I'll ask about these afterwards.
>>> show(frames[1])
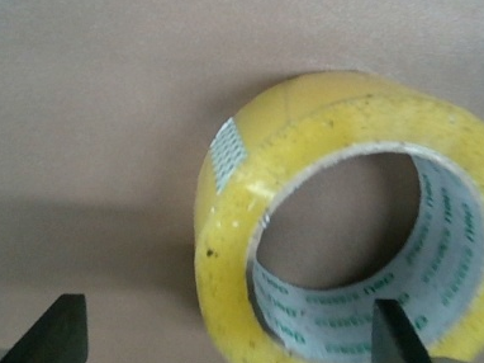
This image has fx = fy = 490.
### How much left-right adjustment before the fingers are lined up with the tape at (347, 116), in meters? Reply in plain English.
Estimate: 0.034 m to the right.

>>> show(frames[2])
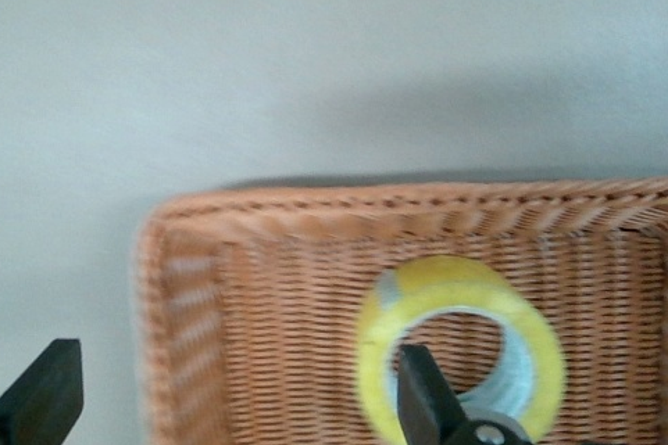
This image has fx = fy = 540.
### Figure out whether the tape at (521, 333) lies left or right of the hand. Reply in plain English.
Right, I think.

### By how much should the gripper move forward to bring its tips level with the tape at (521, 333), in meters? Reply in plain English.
About 0.127 m.

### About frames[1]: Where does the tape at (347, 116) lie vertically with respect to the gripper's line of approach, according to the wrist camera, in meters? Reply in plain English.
Moving 0.071 m up aligns it.

